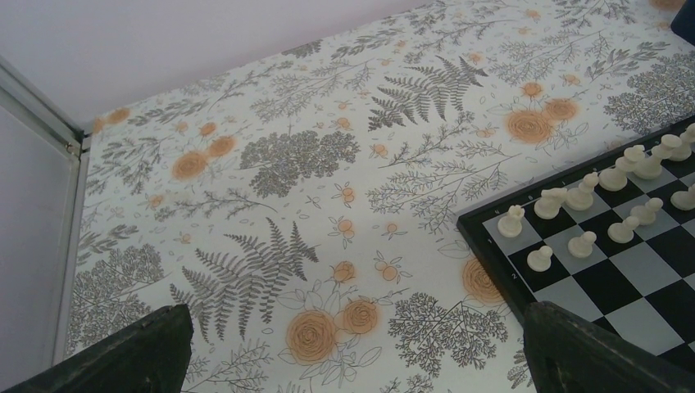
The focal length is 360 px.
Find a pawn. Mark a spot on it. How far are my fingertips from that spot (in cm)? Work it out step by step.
Where the fingertips would meet: pixel (355, 323), depth ≈ 9.5 cm
Pawn: pixel (580, 246), depth ≈ 26.1 cm
Ahead = object depth - fingertip depth = 26.1 - 9.5 = 16.6 cm
Right of the fingertips ≈ 17.0 cm
Down from the fingertips ≈ 0.3 cm
Straight-line distance = √(ahead² + right² + down²) = √(16.6² + 17.0² + 0.3²) = 23.8 cm
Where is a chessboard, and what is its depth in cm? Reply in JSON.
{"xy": [626, 286], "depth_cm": 24.7}
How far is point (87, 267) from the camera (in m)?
0.340
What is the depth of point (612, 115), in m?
0.350
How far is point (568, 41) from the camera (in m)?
0.419
